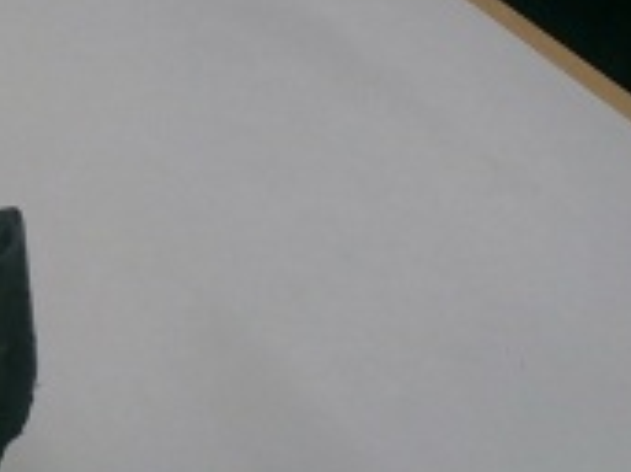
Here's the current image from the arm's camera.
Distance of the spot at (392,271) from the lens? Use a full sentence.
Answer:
The depth of the spot at (392,271) is 26.3cm.
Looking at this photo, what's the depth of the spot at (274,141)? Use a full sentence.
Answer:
The spot at (274,141) is at a depth of 28.7cm.
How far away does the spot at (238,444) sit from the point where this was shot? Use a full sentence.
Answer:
The range from the camera to the spot at (238,444) is 19.2cm.
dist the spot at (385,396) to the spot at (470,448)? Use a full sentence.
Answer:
The vector from the spot at (385,396) to the spot at (470,448) has a length of 2.7cm.
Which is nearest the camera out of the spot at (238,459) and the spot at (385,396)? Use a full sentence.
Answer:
Between the spot at (238,459) and the spot at (385,396), the one closer to the camera is the spot at (238,459).
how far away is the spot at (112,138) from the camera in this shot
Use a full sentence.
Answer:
The depth at the spot at (112,138) is 25.1cm.
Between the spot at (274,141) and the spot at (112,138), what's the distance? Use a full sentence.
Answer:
The actual distance between the spot at (274,141) and the spot at (112,138) is close to 6.2cm.
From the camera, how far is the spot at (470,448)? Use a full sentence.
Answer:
The distance from the camera to the spot at (470,448) is 22.3cm.
